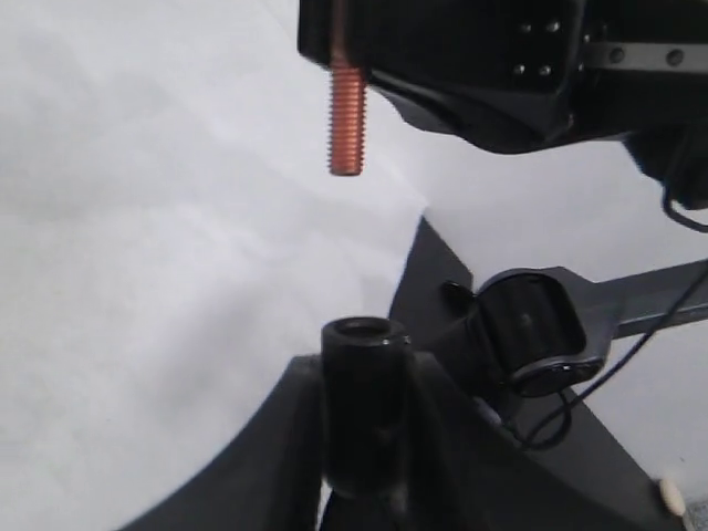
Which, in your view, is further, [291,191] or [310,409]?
[291,191]

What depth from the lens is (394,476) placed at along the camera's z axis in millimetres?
109

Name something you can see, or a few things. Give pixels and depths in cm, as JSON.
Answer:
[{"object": "black sleeve", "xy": [364, 377], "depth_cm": 10.4}]

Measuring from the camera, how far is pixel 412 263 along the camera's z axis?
0.659m

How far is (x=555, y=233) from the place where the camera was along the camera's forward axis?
0.730m

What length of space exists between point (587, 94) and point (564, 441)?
0.663 meters

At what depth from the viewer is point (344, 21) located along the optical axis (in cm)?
14.9

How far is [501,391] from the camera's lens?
44.6 centimetres

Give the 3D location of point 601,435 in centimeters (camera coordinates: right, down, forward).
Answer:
(37.3, 29.3, 83.4)

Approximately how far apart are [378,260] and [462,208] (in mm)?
195

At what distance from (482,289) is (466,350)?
58 mm

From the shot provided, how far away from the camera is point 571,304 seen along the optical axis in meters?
0.435

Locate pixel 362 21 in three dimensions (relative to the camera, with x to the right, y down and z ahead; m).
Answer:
(0.002, -0.060, 0.149)

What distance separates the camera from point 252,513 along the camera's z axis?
0.064 metres

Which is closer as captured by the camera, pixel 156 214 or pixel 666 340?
pixel 156 214

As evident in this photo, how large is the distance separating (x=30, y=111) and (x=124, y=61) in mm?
121

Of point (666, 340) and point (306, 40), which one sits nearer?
point (306, 40)

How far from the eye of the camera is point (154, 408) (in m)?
0.318
